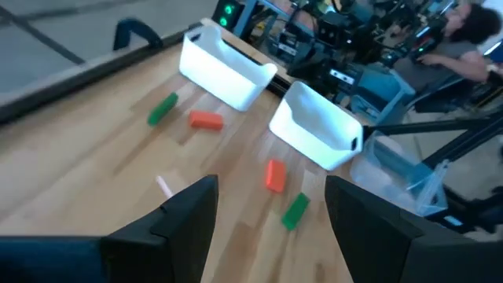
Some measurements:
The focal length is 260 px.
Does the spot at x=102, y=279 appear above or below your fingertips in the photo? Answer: Below.
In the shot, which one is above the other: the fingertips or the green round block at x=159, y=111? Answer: The green round block at x=159, y=111.
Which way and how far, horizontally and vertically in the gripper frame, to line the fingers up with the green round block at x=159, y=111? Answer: Left: 6.7 inches and down: 1.6 inches.
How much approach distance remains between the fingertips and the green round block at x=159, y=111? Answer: 12.9 inches.
